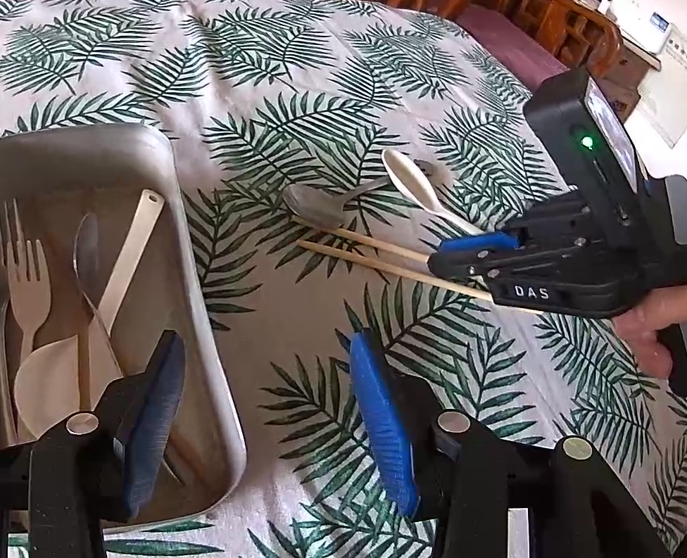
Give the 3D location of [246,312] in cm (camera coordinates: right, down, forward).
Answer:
(-5.4, 1.9, 23.7)

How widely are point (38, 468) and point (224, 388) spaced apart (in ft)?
0.325

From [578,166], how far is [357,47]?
1.306 ft

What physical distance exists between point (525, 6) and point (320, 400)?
1.606 m

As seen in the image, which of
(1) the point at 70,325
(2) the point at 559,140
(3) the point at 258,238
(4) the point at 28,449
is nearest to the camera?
(4) the point at 28,449

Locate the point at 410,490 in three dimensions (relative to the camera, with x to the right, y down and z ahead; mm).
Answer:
(14, 40, 75)

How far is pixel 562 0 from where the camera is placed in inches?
43.37

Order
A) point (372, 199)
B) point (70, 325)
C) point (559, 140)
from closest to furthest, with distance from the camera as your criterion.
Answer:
1. point (559, 140)
2. point (70, 325)
3. point (372, 199)

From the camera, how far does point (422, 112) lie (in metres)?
0.426

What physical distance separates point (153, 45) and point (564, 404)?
48.8cm

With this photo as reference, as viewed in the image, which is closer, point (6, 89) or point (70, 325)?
point (70, 325)

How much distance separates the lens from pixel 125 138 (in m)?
0.216

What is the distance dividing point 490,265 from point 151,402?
0.205 m

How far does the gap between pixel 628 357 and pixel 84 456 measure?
0.401m

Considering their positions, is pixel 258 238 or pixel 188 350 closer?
pixel 188 350

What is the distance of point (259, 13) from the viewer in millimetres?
468

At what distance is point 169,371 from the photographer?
100 mm

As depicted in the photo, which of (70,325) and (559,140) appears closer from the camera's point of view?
(559,140)

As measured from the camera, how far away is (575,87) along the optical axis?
6.43 inches

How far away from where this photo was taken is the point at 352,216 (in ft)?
1.003

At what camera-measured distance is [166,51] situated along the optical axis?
36.1 cm

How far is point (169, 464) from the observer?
0.585 ft

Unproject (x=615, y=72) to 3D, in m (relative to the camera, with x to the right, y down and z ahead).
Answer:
(1.053, -0.705, 1.245)
